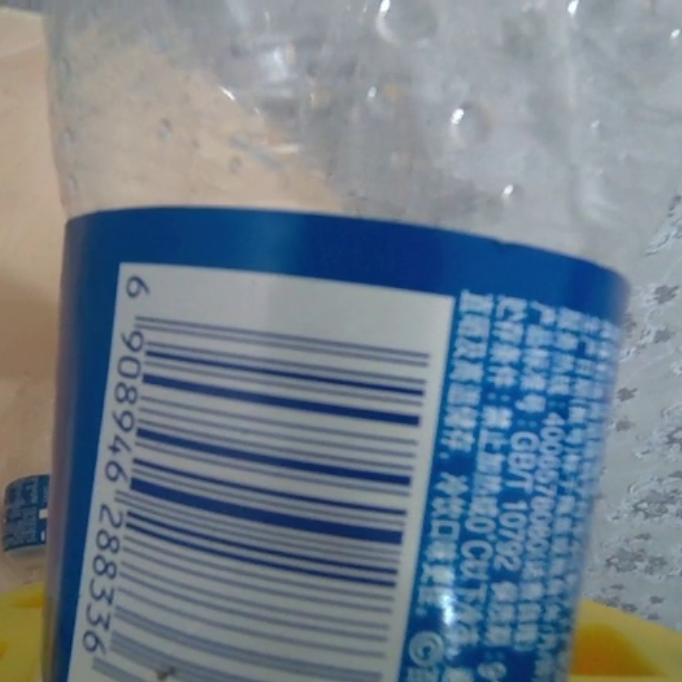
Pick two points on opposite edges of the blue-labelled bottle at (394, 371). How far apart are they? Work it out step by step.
Actual span ≈ 5.0 cm
Edge pixels: (60, 364), (613, 377)
Span in pixels = sqrt((613 - 60)^2 + (377 - 364)^2) = 553 px
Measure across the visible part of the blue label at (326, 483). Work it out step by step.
Actual span ≈ 4.8 cm
Edge pixels: (55, 469), (590, 497)
Span in pixels = sqrt((590 - 55)^2 + (497 - 469)^2) = 536 px
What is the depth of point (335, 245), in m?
0.042
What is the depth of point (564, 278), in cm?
4.7
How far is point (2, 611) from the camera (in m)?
0.075
